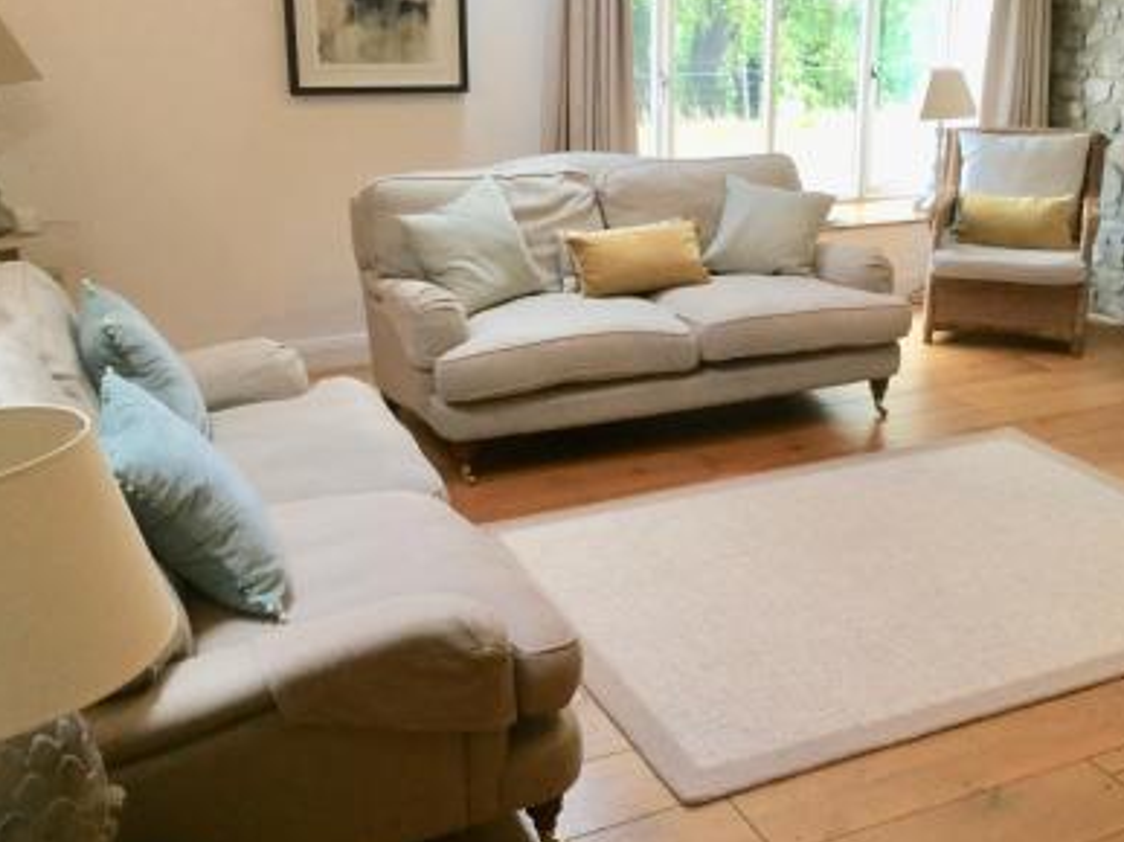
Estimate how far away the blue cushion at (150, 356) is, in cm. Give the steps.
Opposite edges: (78, 291), (209, 433)
Physical size ≈ 41.6 cm
Apparent size = √((209 - 78)² + (433 - 291)²) = 193 px
Focal length ≈ 1230 px
Depth = focal length × physical size / apparent size = 1230 × 41.6 / 193 = 265.1 cm
